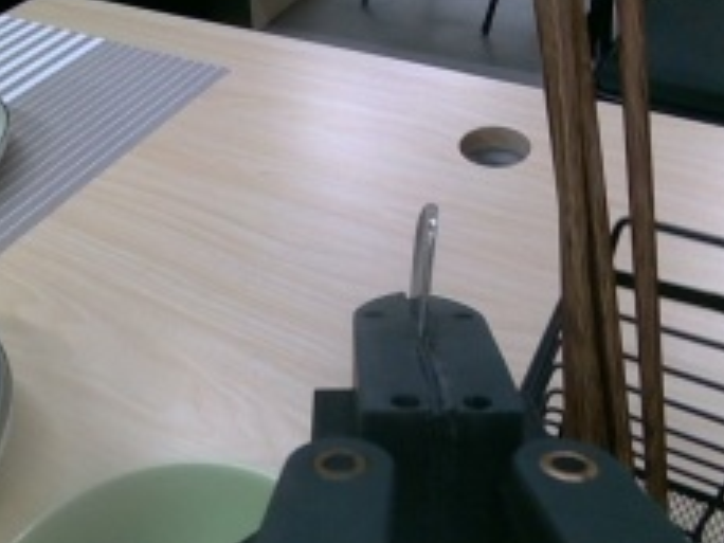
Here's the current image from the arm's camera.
**Need depth of point [709, 404] from the camera.**
12.9 in

**Say which is nearer to the lens: point [611, 271] or point [325, 103].**
Point [611, 271]

**Tell me which of point [322, 4] and point [230, 141] sits nearer to the lens.**
Point [230, 141]

**Give me the range from the camera to point [408, 84].**
21.9 in

